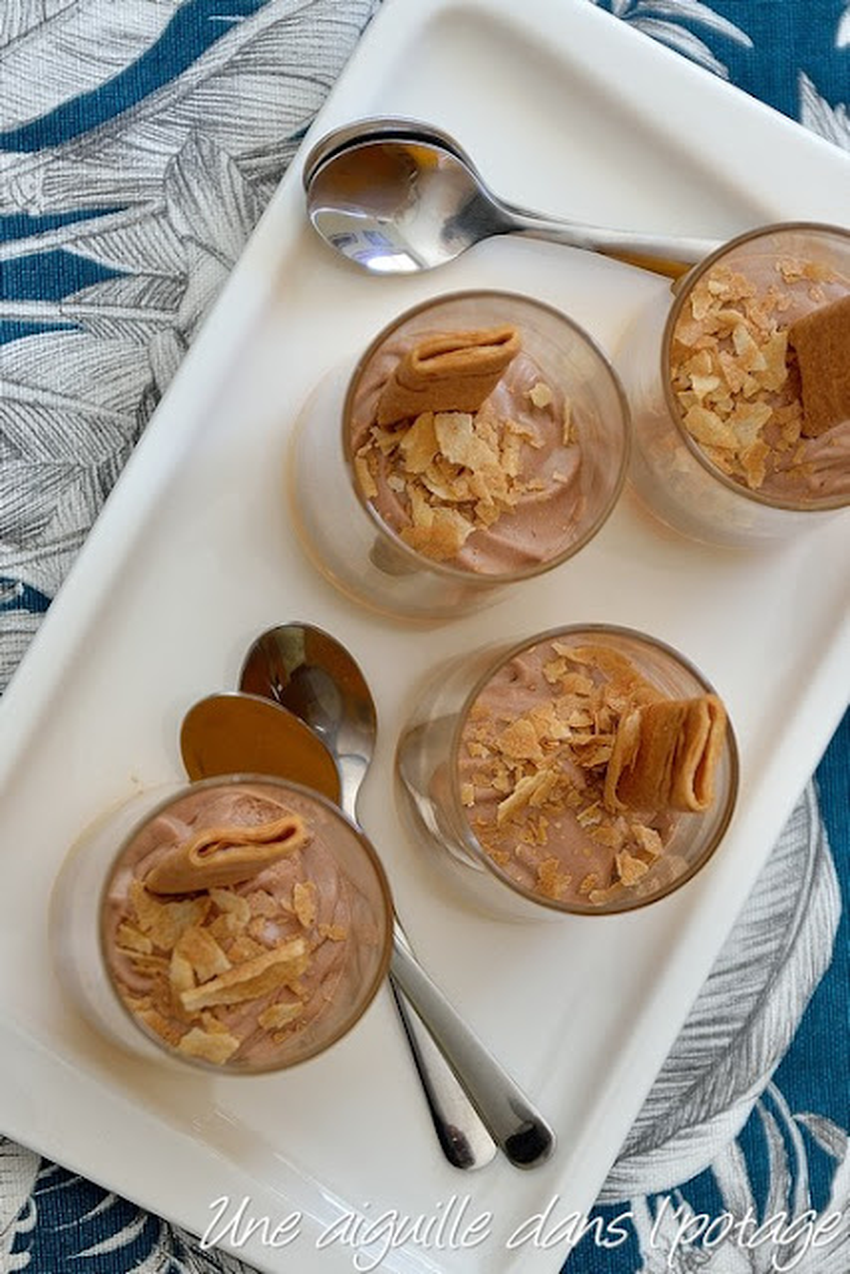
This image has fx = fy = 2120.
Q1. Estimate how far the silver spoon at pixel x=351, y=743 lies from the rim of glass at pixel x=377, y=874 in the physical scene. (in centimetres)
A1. 4.4 cm

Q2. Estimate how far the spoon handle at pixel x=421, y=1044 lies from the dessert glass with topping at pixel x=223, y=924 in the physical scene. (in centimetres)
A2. 6.8 cm

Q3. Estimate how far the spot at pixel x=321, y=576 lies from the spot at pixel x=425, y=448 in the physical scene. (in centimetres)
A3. 4.6 cm

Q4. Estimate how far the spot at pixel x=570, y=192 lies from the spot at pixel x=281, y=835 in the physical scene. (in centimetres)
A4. 17.8 cm

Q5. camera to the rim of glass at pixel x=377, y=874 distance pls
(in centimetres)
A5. 45.3 cm

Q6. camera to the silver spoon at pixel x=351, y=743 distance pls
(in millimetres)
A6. 488 mm

